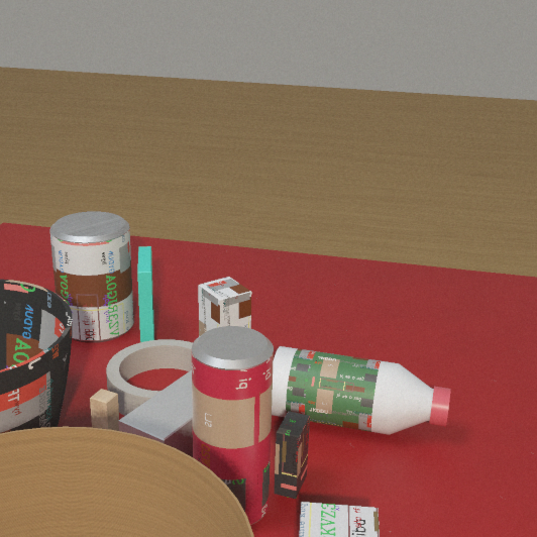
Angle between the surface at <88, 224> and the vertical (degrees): 90
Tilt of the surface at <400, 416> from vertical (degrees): 1
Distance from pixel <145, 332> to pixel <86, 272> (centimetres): 8
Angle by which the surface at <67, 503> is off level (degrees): 87
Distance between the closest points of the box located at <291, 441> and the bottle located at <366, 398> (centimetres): 5
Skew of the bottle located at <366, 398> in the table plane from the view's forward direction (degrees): 77
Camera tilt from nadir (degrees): 66
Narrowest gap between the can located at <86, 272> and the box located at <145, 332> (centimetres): 1
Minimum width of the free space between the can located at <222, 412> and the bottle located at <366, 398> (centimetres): 7
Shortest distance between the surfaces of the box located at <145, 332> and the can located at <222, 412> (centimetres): 19
